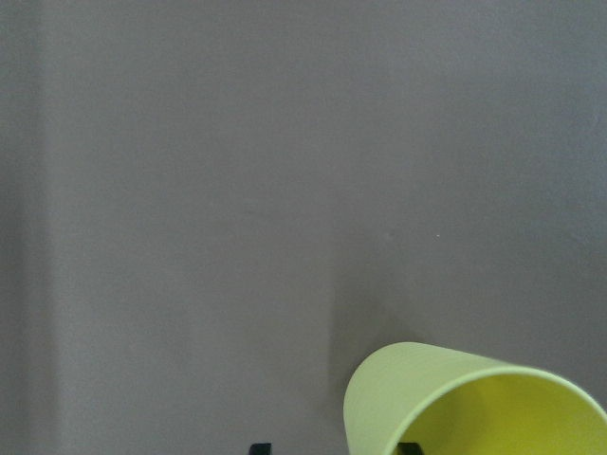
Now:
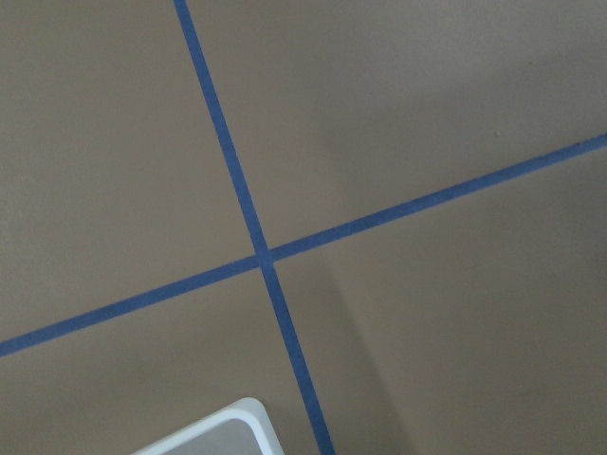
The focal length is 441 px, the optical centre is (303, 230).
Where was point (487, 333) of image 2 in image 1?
[233, 101]
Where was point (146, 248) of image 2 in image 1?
out of view
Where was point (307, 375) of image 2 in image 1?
out of view
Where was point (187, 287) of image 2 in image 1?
out of view
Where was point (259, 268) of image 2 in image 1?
out of view
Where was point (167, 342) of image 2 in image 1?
out of view
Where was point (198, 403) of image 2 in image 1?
out of view
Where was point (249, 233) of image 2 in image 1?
out of view
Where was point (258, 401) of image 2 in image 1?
out of view
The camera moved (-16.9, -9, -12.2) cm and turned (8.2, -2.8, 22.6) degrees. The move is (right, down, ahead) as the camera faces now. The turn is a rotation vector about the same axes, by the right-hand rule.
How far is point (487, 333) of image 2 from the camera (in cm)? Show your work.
In image 1: (233, 101)
Lens distortion: small
Corrected for the turn = (233, 101) rotated by (-8.2, 2.8, -22.6) degrees = (225, 197)
Disparity in x = 225 − 487 = -262 px
Pixels from centre = 225 − 303 = -78 px
Depth = (focal length × move right − pixels from centre × move ahead) / disparity = (441 × (-16.9) − (-78) × (-12.2)) / (-262) = (-7452.9 − 951.6) / (-262) = -8404.5 / (-262) = 32.1 cm
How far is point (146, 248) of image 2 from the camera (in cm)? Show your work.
In image 1: out of view, so can't triangulate
Depth by eye ≈ 32.6 cm
